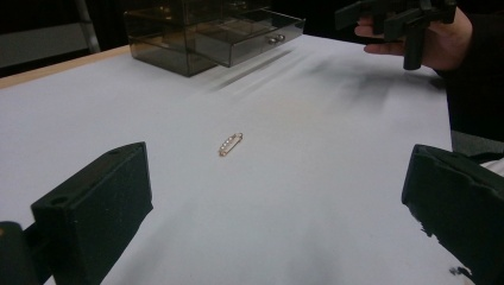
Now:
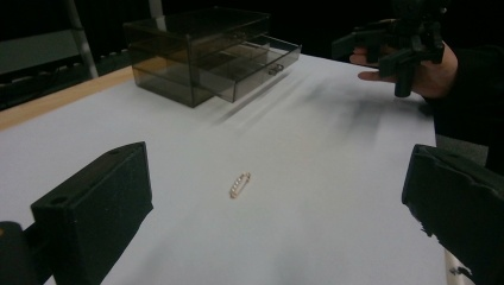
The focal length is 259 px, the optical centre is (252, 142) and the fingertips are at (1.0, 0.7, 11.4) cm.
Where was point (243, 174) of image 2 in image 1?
[236, 134]
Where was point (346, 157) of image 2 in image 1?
[349, 123]
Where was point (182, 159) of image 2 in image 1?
[172, 121]
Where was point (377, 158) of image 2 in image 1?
[383, 125]
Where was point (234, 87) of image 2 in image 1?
[230, 49]
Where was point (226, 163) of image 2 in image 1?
[218, 125]
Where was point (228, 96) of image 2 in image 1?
[224, 59]
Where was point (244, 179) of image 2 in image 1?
[235, 139]
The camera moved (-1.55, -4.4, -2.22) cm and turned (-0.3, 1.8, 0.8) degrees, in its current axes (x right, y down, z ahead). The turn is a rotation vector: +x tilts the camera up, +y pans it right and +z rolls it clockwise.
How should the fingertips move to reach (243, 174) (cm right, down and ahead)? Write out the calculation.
In image 1: (236, 134)
Lens distortion: small
Without the rotation = (236, 134) rotated by (0.3, -1.8, -0.8) degrees = (228, 133)
Parallax in y = 133 − 174 = -41 px
Pixels from centre = 133 − 142 = -9 px
Depth = (focal length × move down − pixels from centre × move ahead) ÷ parallax = (259 × (-4.4) − (-9) × (-2.22)) ÷ (-41) = (-1139.6 − 19.98) ÷ (-41) = -1159.58 ÷ (-41) = 28.3 cm
Right of the camera = (x − centre x) × depth ÷ focal length = (243 − 252) × 28.3 ÷ 259 = -1.0 cm
Down from the camera = (y − centre y) × depth ÷ focal length = (174 − 142) × 28.3 ÷ 259 = 3.5 cm
From the fingertips = (right, down, depth) − fingertips = (-1.0, 3.5, 28.3) − (1.0, 0.7, 11.4) = (-2.0, 2.8, 16.9) cm
If I closed now, would that point be between the fingertips? no
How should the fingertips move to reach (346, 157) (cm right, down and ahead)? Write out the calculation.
In image 1: (349, 123)
Lens distortion: small
Without the rotation = (349, 123) rotated by (0.3, -1.8, -0.8) degrees = (340, 121)
Parallax in y = 121 − 157 = -36 px
Pixels from centre = 121 − 142 = -21 px
Depth = (focal length × move down − pixels from centre × move ahead) ÷ parallax = (259 × (-4.4) − (-21) × (-2.22)) ÷ (-36) = (-1139.6 − 46.62) ÷ (-36) = -1186.22 ÷ (-36) = 33.0 cm
Right of the camera = (x − centre x) × depth ÷ focal length = (346 − 252) × 33.0 ÷ 259 = 12.0 cm
Down from the camera = (y − centre y) × depth ÷ focal length = (157 − 142) × 33.0 ÷ 259 = 1.9 cm
From the fingertips = (right, down, depth) − fingertips = (12.0, 1.9, 33.0) − (1.0, 0.7, 11.4) = (11.0, 1.2, 21.6) cm
If I closed now, would that point be between the fingertips? no
